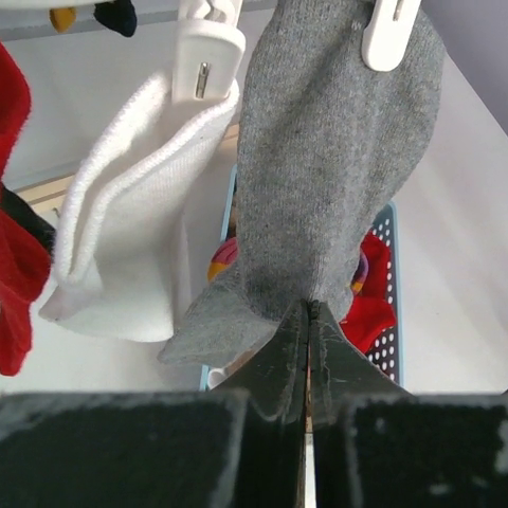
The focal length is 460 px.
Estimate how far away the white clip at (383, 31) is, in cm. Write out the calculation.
True span ≈ 1.3 cm
Edges: (367, 26), (409, 39)
Span in pixels = sqrt((409 - 367)^2 + (39 - 26)^2) = 44 px
Depth = focal length * true span / span in pixels = 460 * 1.3 / 44 = 13.6 cm
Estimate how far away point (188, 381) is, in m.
0.486
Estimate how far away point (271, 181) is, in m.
0.146
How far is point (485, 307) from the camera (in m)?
0.678
